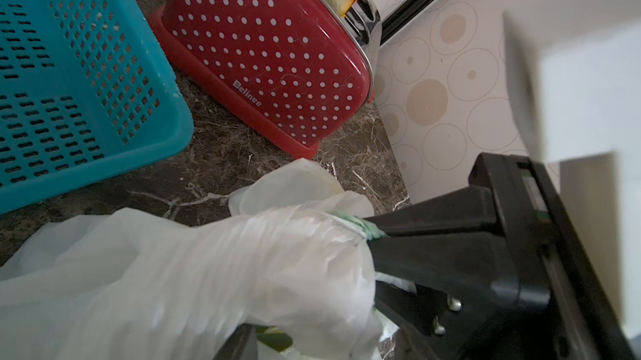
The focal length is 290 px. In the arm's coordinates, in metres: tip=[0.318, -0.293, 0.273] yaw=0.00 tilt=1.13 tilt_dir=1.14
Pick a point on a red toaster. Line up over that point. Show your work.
Red toaster: pixel (253, 48)
Where the gripper would land: (323, 341)
Offset right in the image ≈ 0.016 m (measured parallel to the ground, though from here the point appears left of the landing spot)
Offset up in the image ≈ 0.285 m
Image right, in the arm's axes = (cos(yaw), sin(yaw)) = (cos(0.00), sin(0.00)) = (1.000, 0.000)
Image up, in the arm's axes = (-sin(yaw), cos(yaw)) = (0.000, 1.000)
Move = offset right · image right + offset up · image up = 0.016 · (1.000, 0.000) + 0.285 · (0.000, 1.000) = (0.016, 0.285) m
Goal = tip + move = (0.318, -0.293) + (0.016, 0.285) = (0.334, -0.008) m
Length of the move = √(0.016² + 0.285²) = 0.285 m
Already lined up (within 0.02 m)? 0.285 ≥ 0.02, so no
